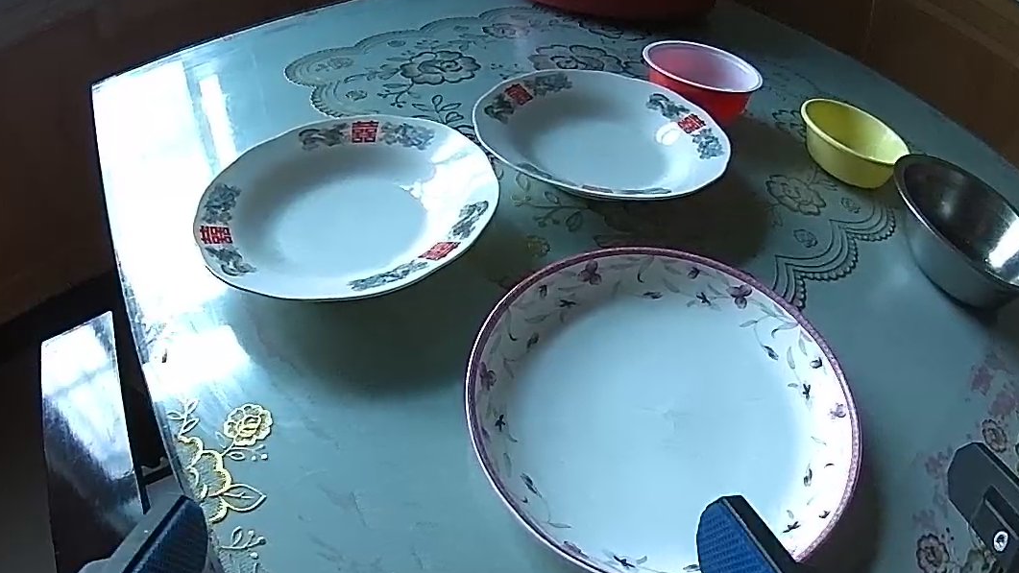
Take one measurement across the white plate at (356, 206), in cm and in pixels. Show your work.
Actual size ≈ 19.9 cm
Edge pixels: (194, 231), (498, 187)
Size in the image = √((498 - 194)² + (231 - 187)²) = 307 px
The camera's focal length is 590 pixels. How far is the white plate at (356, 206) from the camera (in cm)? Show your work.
Distance from the camera = focal length · actual size / size in the image = 590 · 19.9 / 307 = 38.2 cm
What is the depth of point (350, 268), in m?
0.363
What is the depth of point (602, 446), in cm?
28.0
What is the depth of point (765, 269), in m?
0.373
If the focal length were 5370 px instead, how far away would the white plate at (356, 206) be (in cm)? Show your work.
Distance from the camera = focal length · actual size / size in the image = 5370 · 19.9 / 307 = 348.1 cm
